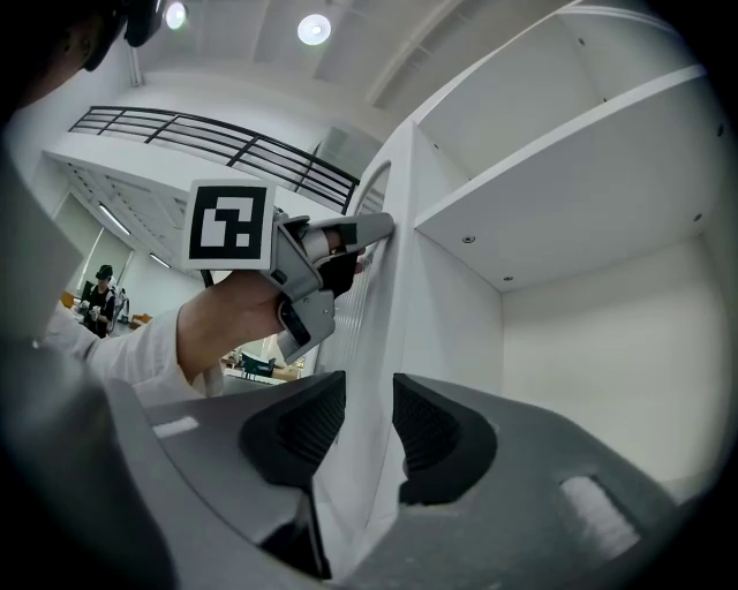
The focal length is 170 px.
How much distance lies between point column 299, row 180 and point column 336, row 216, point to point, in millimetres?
Best guess: 778mm.
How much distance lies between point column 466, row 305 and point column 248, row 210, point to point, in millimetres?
Best guess: 239mm.
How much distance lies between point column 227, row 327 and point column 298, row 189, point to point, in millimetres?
Best guess: 2269mm.
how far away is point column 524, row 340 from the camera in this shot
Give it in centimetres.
It's 22.5cm away.
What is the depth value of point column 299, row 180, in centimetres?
About 187.3cm.
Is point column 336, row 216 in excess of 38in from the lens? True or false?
true
